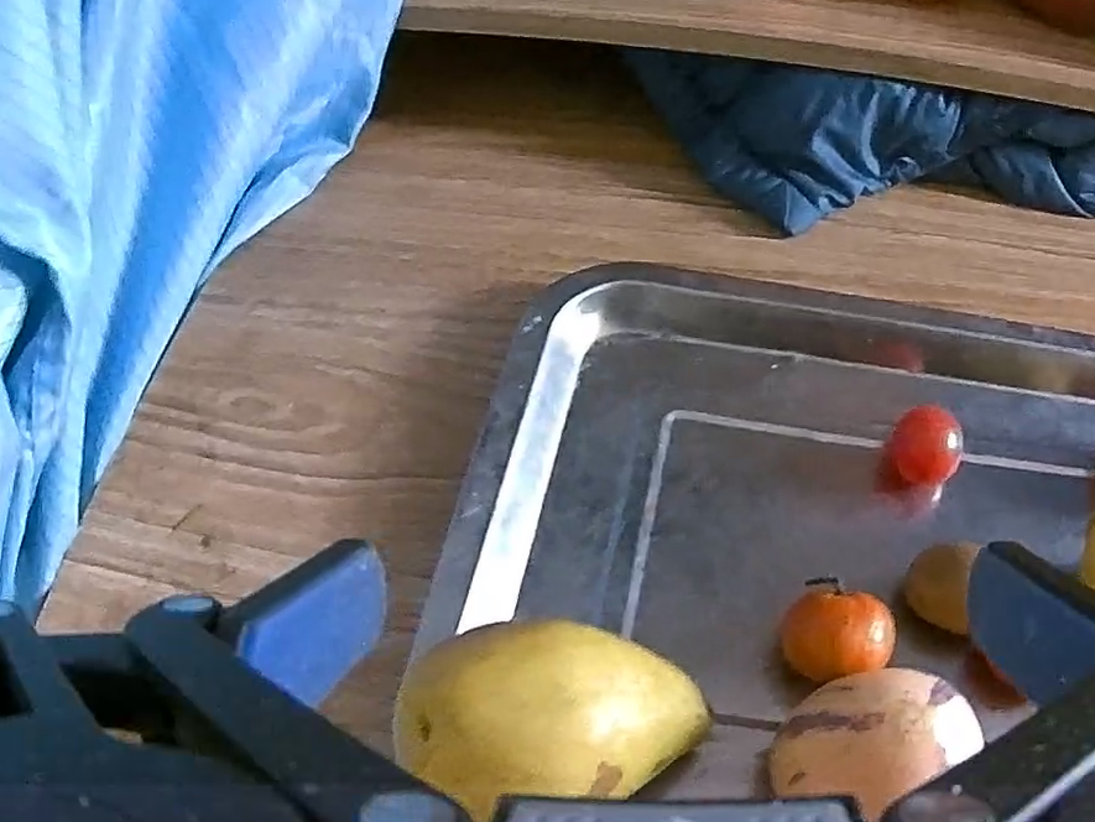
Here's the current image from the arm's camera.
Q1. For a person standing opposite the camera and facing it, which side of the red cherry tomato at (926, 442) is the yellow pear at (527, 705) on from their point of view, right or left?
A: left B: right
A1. B: right

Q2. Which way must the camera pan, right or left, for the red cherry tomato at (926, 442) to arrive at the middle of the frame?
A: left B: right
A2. B: right

